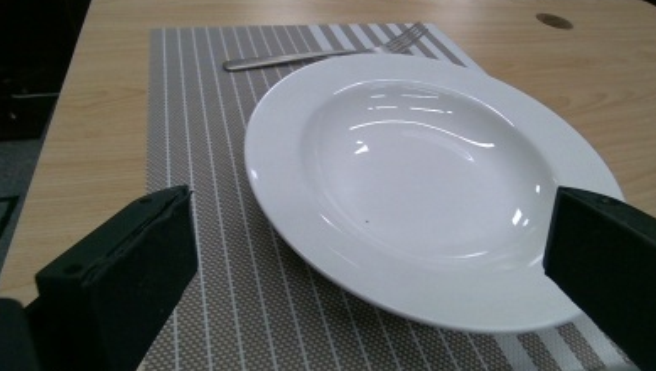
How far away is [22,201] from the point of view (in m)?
1.02

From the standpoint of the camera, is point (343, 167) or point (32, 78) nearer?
point (343, 167)

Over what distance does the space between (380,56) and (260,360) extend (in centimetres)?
21.8

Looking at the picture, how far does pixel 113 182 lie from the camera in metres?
0.22

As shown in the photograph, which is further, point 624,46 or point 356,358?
point 624,46

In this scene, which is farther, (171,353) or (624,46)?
(624,46)

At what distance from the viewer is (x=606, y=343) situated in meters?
0.18

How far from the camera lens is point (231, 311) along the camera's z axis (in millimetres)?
173

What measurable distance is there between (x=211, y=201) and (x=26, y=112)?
4.612ft

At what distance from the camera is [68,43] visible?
1360 millimetres

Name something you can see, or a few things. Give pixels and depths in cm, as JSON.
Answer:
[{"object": "fork", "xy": [279, 59], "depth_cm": 31.9}, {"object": "plate", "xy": [427, 179], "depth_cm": 23.3}]

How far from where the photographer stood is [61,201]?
20.3 cm

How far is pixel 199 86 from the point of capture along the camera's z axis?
0.945 ft

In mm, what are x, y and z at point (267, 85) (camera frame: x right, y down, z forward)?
(-49, -82, 298)

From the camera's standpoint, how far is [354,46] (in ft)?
1.18

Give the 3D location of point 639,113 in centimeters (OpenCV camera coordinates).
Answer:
(28.9, -6.7, 32.8)

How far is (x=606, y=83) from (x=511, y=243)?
0.28 m

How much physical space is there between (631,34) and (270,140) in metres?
0.54
